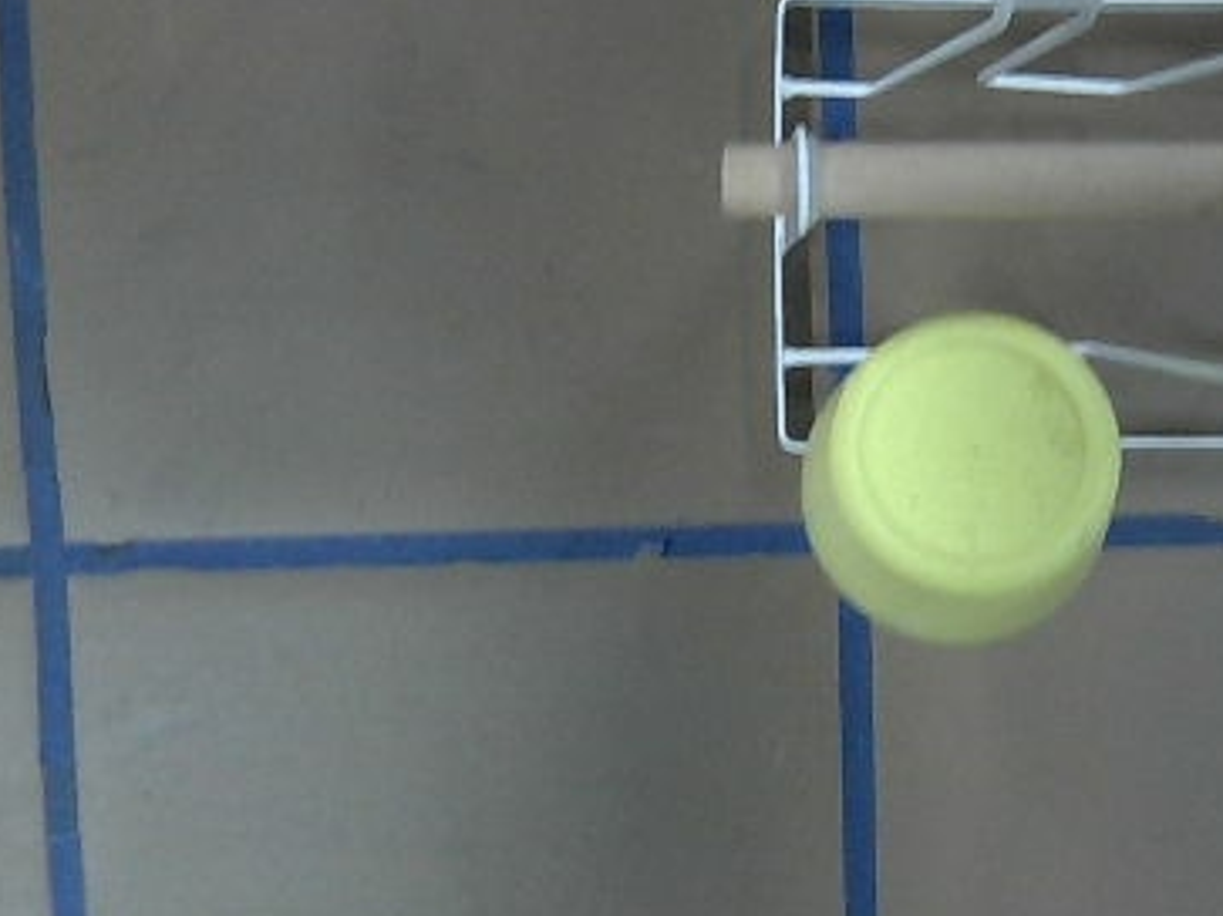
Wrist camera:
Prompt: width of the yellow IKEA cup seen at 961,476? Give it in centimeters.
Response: 6.0

